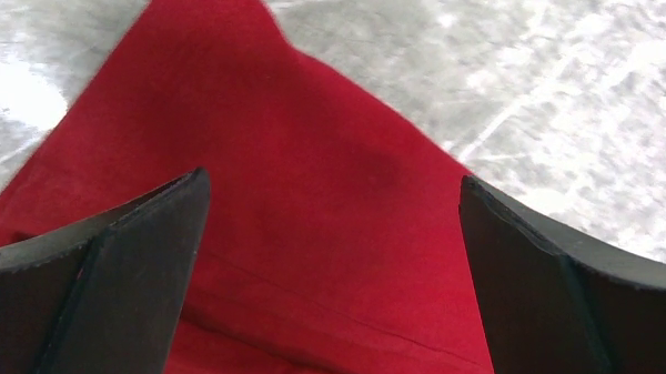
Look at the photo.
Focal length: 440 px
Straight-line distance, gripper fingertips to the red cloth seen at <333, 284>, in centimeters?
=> 9.1 cm in a straight line.
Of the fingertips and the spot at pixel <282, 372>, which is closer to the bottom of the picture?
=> The spot at pixel <282, 372> is nearer the bottom of the picture than the fingertips.
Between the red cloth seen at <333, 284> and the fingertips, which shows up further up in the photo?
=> In the photo, the fingertips appear further up.
